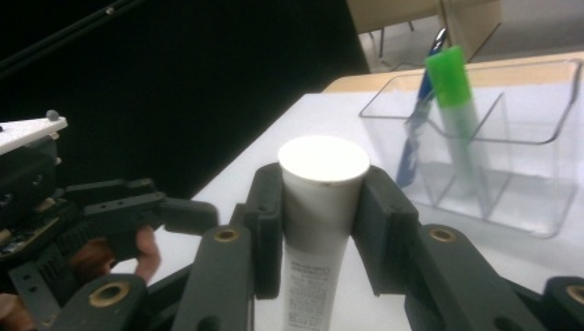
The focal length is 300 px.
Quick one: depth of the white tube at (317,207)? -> About 8.8 cm from the camera.
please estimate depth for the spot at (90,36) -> I'd say 86.5 cm.
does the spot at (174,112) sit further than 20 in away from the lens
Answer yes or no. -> yes
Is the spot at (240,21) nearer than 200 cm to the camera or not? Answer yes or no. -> yes
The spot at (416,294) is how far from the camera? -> Its depth is about 7.2 cm.
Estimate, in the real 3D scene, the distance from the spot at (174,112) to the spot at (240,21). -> Around 43.7 cm, point to point.
